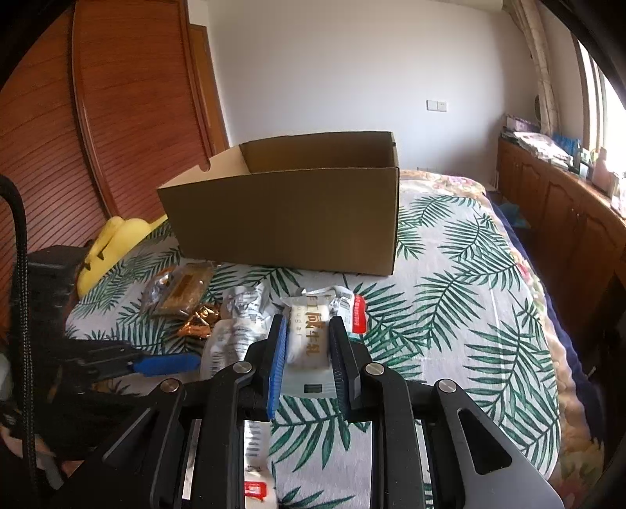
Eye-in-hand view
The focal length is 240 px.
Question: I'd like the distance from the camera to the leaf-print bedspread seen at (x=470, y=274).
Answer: 23.3 centimetres.

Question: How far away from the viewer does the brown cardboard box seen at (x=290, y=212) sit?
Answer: 23.7 centimetres.

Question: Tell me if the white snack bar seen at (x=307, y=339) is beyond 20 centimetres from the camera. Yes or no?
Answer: No.

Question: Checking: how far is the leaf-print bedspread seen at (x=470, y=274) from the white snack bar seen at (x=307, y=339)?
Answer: 22.6 centimetres.

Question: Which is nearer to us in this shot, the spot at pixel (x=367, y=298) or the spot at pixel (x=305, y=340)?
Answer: The spot at pixel (x=305, y=340).

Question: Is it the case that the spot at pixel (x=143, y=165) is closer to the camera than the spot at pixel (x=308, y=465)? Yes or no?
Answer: No.

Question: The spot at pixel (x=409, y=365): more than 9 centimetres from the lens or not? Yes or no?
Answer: Yes.

